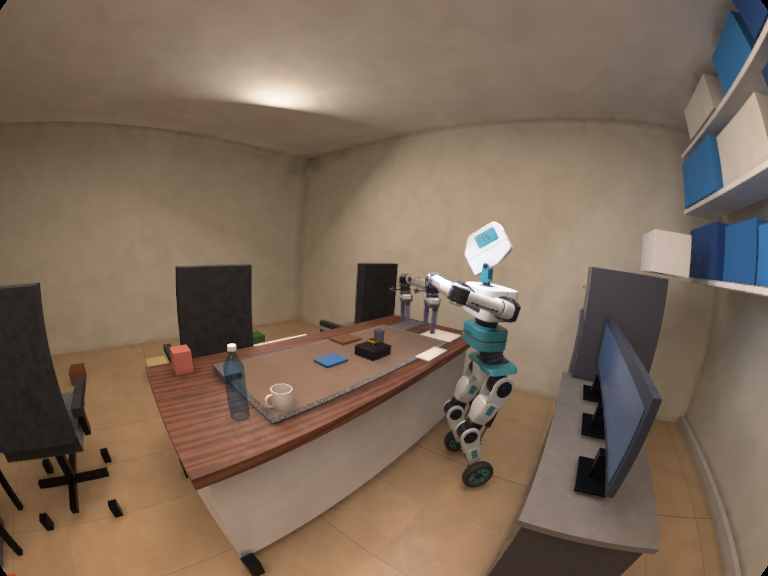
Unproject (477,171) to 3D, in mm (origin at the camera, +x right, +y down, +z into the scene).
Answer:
(1080, -1346, 2996)

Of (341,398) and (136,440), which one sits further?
(136,440)

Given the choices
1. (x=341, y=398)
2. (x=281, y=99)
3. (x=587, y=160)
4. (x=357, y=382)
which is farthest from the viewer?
(x=281, y=99)

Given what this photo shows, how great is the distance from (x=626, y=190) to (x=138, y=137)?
19.265 ft

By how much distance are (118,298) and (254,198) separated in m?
2.658

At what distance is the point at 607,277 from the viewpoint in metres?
1.514

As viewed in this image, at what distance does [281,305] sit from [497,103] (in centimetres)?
457.2

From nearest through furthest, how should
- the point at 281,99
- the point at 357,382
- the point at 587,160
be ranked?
the point at 357,382, the point at 587,160, the point at 281,99

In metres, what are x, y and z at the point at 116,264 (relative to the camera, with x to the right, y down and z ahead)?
(-3.559, -0.313, 2.612)

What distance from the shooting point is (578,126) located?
86.43 inches

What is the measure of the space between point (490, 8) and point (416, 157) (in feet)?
7.900

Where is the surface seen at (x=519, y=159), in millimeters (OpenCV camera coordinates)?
(1485, -1408, 2674)

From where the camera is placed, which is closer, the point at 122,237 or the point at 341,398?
the point at 341,398

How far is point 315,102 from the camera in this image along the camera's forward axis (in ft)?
8.736

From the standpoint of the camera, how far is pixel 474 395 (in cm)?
166.2

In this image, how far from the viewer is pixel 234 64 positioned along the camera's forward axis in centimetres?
173.5

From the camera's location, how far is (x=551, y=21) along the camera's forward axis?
1024 millimetres

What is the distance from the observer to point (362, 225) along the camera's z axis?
4.127 meters

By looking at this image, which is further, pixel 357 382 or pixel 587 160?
pixel 587 160

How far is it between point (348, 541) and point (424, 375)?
1.034 metres

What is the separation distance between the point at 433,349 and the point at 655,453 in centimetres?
230.1

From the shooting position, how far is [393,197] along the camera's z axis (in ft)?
12.308

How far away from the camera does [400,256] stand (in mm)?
3752
